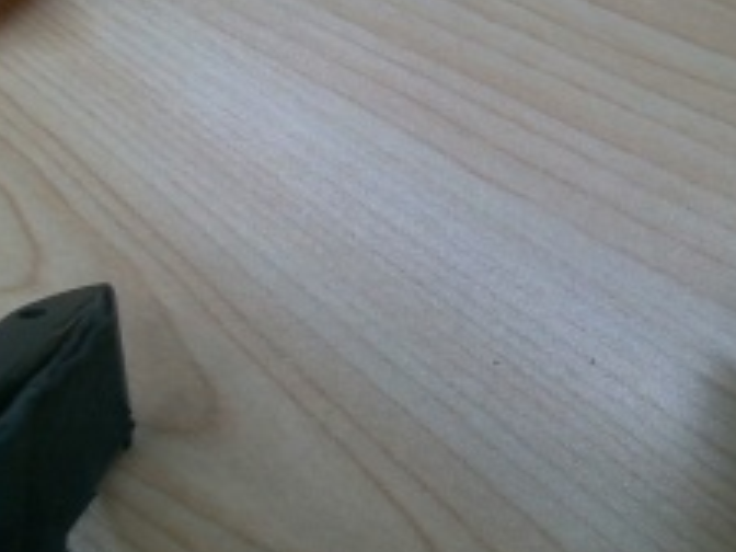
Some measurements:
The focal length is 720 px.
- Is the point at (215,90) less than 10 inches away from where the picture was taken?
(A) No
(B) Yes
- B
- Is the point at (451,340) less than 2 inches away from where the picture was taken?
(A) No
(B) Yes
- A
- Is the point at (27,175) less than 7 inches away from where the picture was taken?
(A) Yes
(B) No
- A
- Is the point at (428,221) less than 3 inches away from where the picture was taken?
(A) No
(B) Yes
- A
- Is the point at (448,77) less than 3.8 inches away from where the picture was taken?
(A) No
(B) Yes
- A
